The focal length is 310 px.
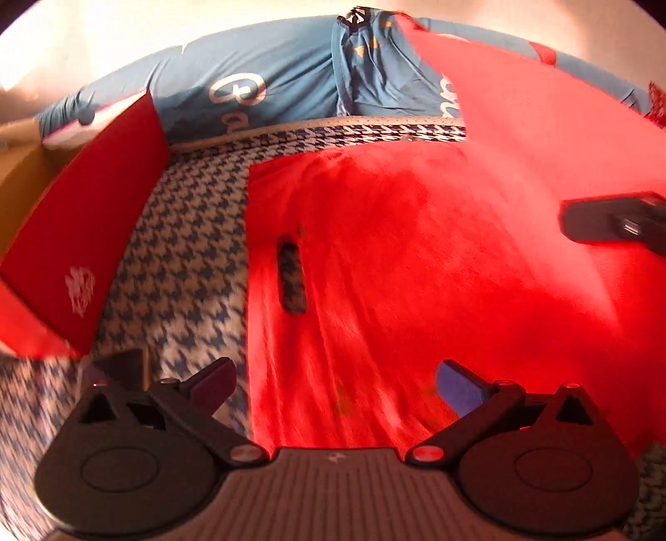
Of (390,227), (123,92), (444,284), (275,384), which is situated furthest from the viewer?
(123,92)

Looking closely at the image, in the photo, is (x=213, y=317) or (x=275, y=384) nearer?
(x=275, y=384)

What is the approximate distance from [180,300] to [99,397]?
174 mm

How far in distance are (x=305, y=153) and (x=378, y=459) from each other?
32.1 centimetres

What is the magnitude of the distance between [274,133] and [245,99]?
7.3cm

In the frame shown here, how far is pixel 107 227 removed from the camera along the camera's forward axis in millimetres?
240

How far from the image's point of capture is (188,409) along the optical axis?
0.242 feet

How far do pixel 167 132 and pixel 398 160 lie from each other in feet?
1.12

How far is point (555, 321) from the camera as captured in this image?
18.2 centimetres

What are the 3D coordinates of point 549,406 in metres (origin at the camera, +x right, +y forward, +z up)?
(0.065, 0.072, -0.036)

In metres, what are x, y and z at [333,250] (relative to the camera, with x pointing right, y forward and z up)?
(-0.002, 0.236, 0.029)

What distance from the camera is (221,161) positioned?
360 millimetres

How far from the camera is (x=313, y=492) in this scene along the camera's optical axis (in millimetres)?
48

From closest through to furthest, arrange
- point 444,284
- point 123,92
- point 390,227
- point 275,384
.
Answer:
1. point 275,384
2. point 444,284
3. point 390,227
4. point 123,92

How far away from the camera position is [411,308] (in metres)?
0.21

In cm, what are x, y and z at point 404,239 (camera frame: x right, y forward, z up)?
(5.4, 23.9, 3.8)

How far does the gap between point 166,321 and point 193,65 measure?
1.202 feet

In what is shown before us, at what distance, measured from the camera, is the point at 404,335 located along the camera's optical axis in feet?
0.65

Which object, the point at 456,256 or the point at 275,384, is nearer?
the point at 275,384

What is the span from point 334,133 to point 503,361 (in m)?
0.34

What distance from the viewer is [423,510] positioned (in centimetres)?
4.3

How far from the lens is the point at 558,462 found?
48mm

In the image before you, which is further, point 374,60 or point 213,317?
point 374,60
